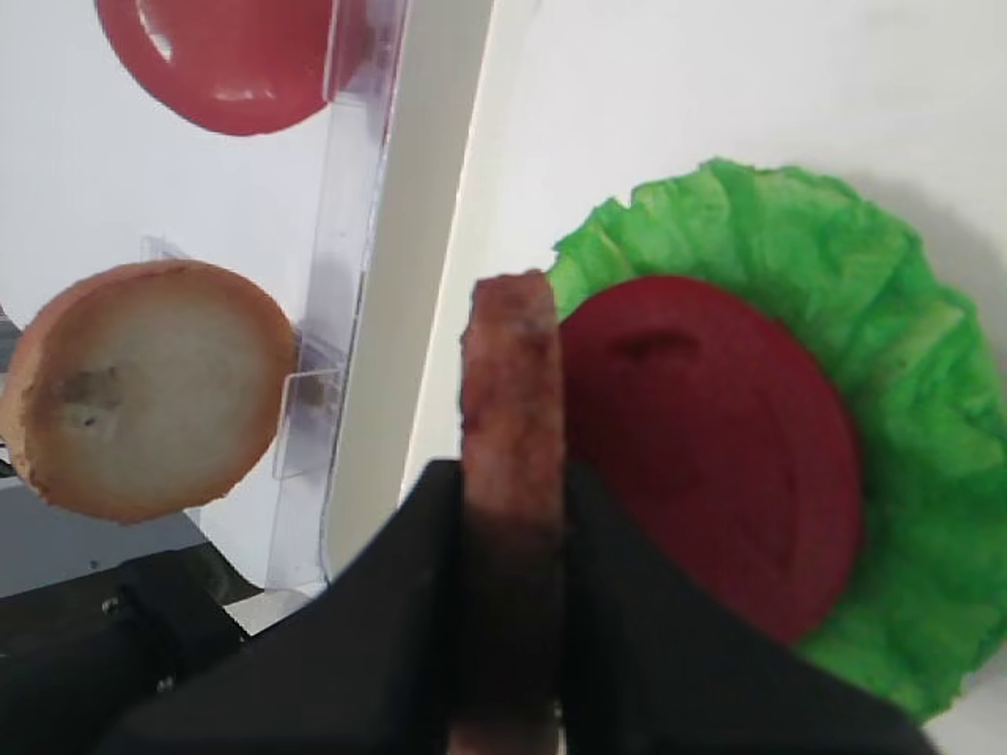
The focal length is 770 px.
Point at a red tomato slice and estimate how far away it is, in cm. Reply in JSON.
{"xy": [704, 416], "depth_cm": 15.1}
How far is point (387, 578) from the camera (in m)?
0.082
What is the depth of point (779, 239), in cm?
14.8
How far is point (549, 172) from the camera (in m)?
0.211
